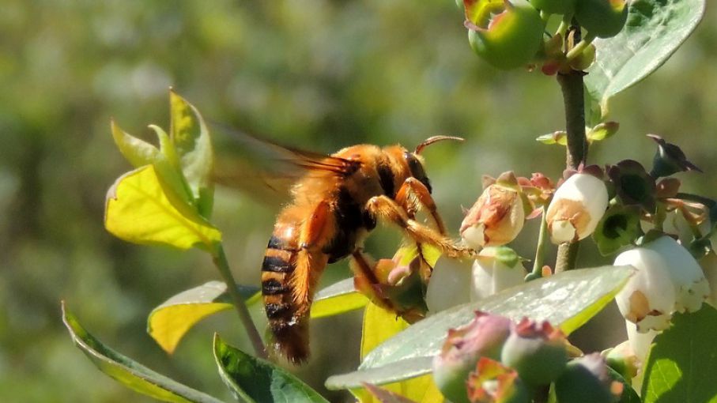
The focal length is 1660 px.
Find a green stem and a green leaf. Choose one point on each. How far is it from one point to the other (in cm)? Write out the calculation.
Green stem: at (574, 142), depth ~ 18.6 cm
Green leaf: at (514, 304), depth ~ 16.7 cm
Gap across the image ~ 1.9 cm
Depth gap = 18.6 - 16.7 = 1.9 cm
Distance = sqrt(gap across the image**2 + depth gap**2) = sqrt(1.9**2 + 1.9**2) = 2.7 cm
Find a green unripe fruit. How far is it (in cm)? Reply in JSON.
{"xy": [534, 357], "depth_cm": 15.8}
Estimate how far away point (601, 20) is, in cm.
18.1
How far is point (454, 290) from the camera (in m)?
0.193
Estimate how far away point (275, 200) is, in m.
0.241
